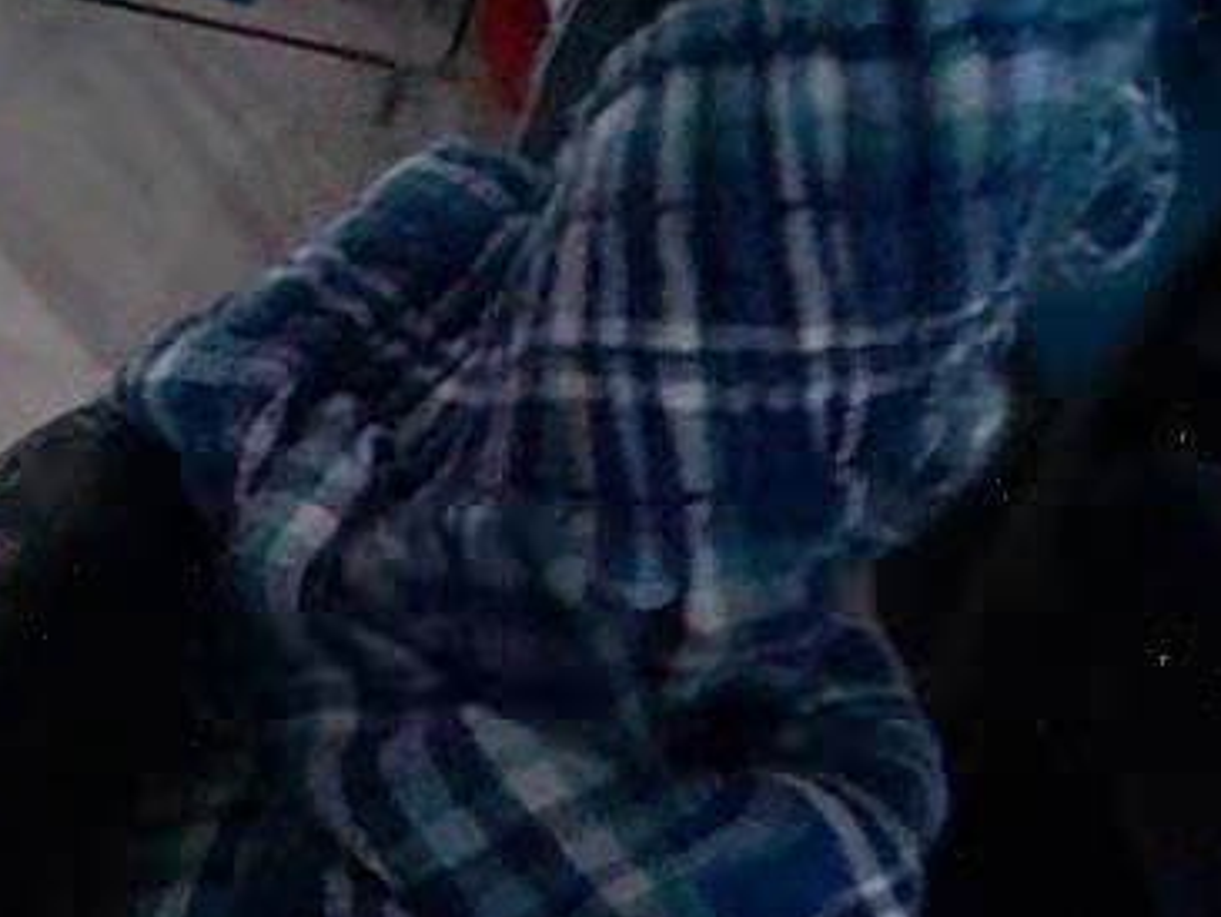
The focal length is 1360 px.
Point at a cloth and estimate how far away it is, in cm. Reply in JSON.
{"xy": [536, 888], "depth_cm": 7.5}
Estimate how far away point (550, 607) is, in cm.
7.8
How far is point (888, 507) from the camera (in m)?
0.080
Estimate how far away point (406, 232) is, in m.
0.091
